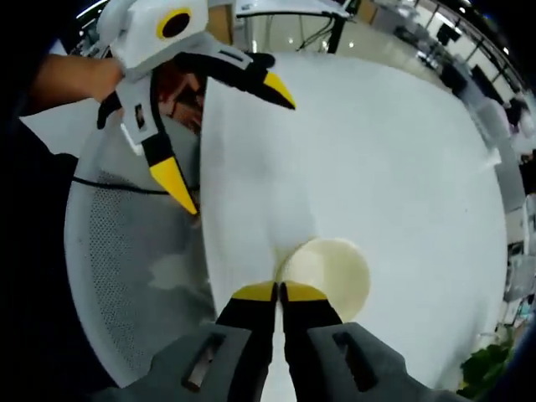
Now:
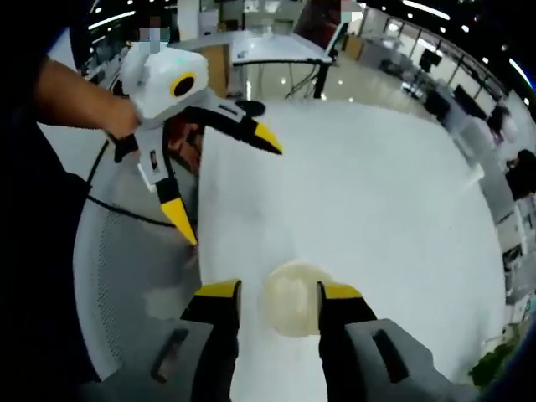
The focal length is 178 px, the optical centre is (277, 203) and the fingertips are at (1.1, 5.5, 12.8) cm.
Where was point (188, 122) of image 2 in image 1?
[182, 72]
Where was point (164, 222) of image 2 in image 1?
[157, 190]
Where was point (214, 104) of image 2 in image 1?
[214, 49]
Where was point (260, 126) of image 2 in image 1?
[270, 75]
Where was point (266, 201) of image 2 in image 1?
[279, 162]
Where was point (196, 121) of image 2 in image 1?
[192, 69]
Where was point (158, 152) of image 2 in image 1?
[145, 106]
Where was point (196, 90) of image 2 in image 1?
[191, 33]
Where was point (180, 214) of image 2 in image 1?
[174, 178]
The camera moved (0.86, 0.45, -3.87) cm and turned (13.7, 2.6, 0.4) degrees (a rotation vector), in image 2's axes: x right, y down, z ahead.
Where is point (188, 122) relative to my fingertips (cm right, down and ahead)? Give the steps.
Same point in image 1: (182, 72)
Lens distortion: too large to triangulate
Depth by eye ≈ 18.5 cm
Right of the camera ≈ -11.1 cm
Down from the camera ≈ -10.0 cm
From the fingertips = (right, down, depth) − fingertips = (-11.1, -10.0, 18.5) − (1.1, 5.5, 12.8) = (-12.2, -15.5, 5.7) cm
Would the fingertips close on that exact spot? no
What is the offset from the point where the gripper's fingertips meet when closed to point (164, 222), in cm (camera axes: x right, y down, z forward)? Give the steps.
Same point in image 1: (157, 190)
Lens distortion: too large to triangulate
Depth by eye ≈ 23.7 cm
Right of the camera ≈ -17.6 cm
Down from the camera ≈ 3.0 cm
From the fingertips = (right, down, depth) − fingertips = (-17.6, 3.0, 23.7) − (1.1, 5.5, 12.8) = (-18.7, -2.5, 10.9) cm
Would the fingertips close on that exact spot? no
